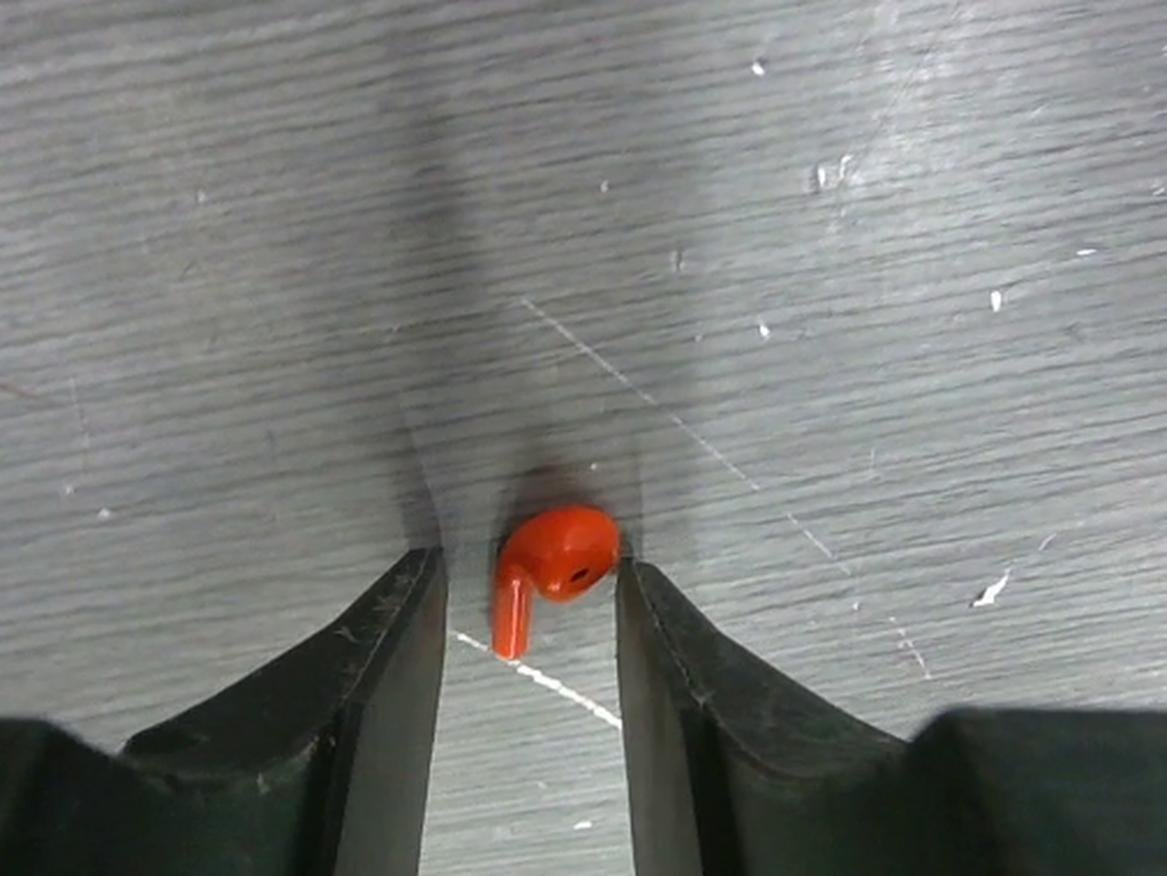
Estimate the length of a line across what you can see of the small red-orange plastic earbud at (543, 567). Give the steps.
Physical size ≈ 2.6 cm
Endpoints: (493, 616), (604, 511)
Apparent size = √((604 − 493)² + (616 − 511)²) = 153 px
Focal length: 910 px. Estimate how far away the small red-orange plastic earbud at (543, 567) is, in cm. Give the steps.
Depth = focal length × physical size ÷ apparent size = 910 × 2.6 ÷ 153 = 15.5 cm
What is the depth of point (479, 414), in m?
0.136
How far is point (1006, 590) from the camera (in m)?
0.161
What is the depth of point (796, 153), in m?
0.118
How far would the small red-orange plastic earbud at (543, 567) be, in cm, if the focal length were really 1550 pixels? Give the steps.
Depth = focal length × physical size ÷ apparent size = 1550 × 2.6 ÷ 153 = 26.3 cm
